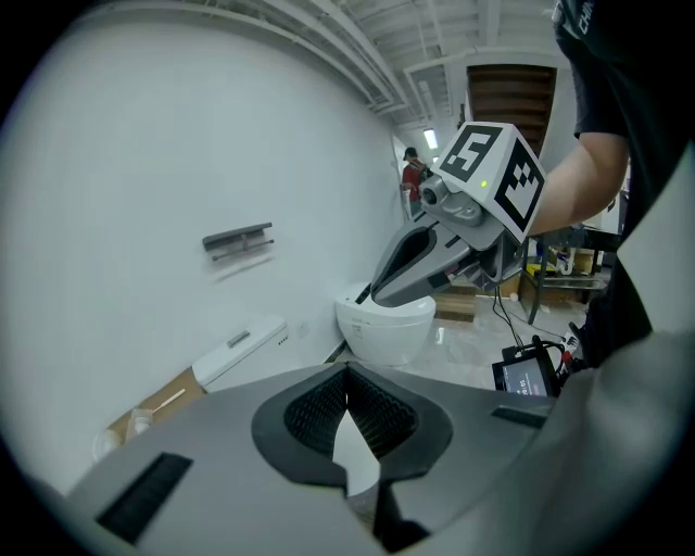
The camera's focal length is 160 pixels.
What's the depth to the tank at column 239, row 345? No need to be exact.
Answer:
47cm
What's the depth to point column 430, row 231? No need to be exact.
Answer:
14cm
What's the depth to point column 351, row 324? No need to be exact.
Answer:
107cm
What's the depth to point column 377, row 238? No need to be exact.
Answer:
183cm
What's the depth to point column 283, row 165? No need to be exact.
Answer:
81cm
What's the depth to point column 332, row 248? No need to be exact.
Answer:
120cm
